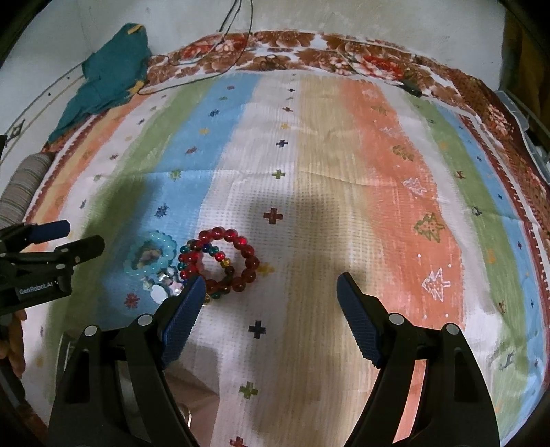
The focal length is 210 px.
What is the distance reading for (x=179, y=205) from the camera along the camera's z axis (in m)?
0.24

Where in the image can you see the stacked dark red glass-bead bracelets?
(223,262)

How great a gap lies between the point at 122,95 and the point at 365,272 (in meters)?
0.84

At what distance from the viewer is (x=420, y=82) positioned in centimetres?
44.2

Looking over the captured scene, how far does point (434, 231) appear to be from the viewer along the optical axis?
0.669 ft

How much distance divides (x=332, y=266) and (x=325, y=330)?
6.1cm

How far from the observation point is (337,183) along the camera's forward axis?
0.793 feet

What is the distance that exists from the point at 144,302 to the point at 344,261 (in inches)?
8.24

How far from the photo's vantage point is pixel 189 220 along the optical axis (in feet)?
0.75

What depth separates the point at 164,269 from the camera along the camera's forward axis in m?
0.20

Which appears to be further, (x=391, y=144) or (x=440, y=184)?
(x=391, y=144)

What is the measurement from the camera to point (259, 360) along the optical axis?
0.497 feet

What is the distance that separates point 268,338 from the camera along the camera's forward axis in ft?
0.53

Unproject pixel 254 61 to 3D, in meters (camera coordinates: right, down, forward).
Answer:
(-0.061, -0.513, 0.516)

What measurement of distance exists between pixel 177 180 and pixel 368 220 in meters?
0.25

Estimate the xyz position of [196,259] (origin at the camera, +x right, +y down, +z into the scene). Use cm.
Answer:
(-8.0, 3.5, 20.4)

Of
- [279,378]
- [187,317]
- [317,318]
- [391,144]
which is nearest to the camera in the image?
[187,317]

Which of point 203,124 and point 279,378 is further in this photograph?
point 203,124
